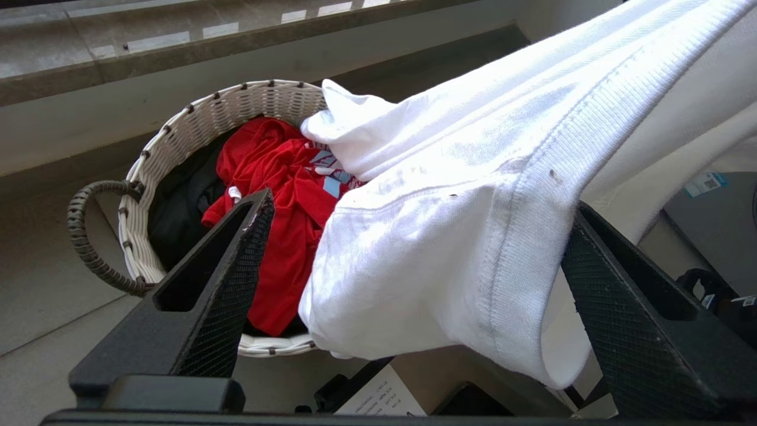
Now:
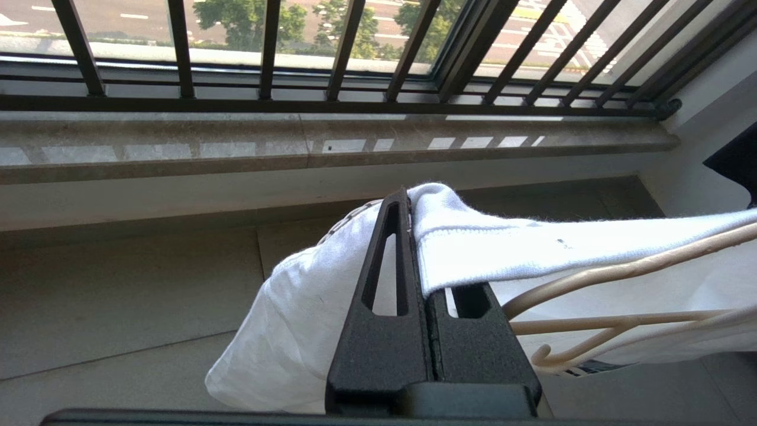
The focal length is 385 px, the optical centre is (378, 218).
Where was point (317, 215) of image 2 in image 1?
hidden
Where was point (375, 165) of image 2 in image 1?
[204, 62]
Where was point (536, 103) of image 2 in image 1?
out of view
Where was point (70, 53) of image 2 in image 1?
out of view
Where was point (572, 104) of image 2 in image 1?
out of view
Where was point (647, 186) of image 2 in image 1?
[526, 35]
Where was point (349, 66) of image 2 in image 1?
out of view
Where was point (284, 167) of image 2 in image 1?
[67, 87]
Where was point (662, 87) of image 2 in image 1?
out of view
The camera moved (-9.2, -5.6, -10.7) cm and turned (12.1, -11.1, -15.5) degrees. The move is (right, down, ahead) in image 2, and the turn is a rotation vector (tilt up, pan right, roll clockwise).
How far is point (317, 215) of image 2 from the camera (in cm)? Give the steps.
In image 1: hidden, so can't triangulate
Estimated depth ≈ 96.4 cm
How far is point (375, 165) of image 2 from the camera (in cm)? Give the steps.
In image 1: (204, 62)
Lens distortion: small
Corrected for the turn = (204, 62) rotated by (-12.1, 11.1, 15.5) degrees = (326, 129)
Shift in x = 326 − 375 = -49 px
Pixels from centre = 326 − 378 = -52 px
Depth = (focal length × move right − pixels from centre × move ahead) ÷ shift = (385 × (-9.2) − (-52) × (-10.7)) ÷ (-49) = (-3542 − 556.4) ÷ (-49) = -4098.4 ÷ (-49) = 83.6 cm
